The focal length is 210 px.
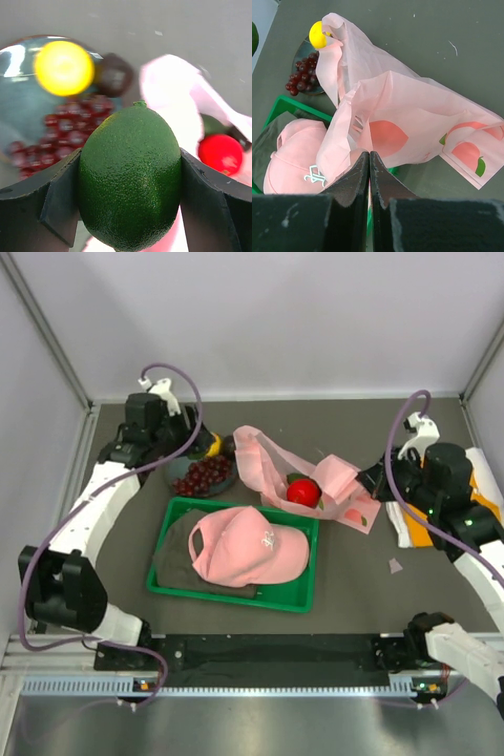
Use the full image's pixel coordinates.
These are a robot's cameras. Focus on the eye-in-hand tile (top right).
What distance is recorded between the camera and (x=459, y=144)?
36.6cm

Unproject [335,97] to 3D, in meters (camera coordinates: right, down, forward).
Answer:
(-0.082, -0.055, 0.393)

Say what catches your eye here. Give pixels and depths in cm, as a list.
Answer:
- bag [417, 121]: 24.3 cm

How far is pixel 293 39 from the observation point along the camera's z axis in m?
0.662

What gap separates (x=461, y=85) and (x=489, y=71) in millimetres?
52

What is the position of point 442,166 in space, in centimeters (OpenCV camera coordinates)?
(11.7, 7.3, 37.4)

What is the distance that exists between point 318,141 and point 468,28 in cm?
37.1

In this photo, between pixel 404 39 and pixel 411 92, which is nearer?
pixel 411 92

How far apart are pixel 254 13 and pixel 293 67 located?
36.7 centimetres

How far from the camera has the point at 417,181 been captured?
1.267 ft

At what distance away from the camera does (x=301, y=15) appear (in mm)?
677

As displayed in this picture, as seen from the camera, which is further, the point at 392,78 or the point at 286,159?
the point at 286,159

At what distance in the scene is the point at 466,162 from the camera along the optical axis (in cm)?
35.8

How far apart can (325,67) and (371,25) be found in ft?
0.718

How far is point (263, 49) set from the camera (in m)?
0.733

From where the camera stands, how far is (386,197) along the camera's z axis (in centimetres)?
7.1

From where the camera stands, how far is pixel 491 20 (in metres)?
0.401

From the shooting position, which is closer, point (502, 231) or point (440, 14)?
point (502, 231)
